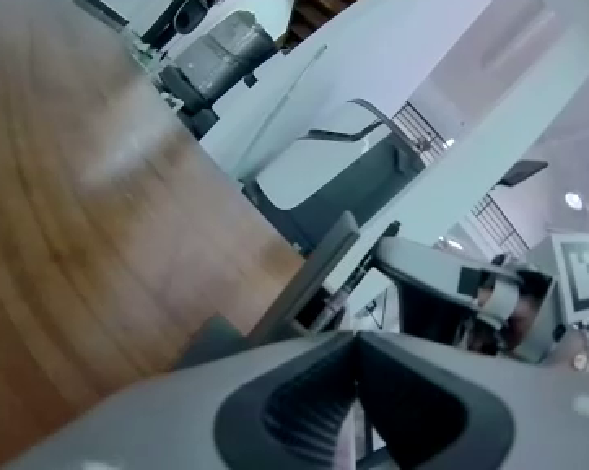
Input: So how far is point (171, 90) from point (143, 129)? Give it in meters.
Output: 2.14 m.
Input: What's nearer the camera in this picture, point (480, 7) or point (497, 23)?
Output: Point (480, 7).
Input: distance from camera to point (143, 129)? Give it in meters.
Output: 0.37 m.
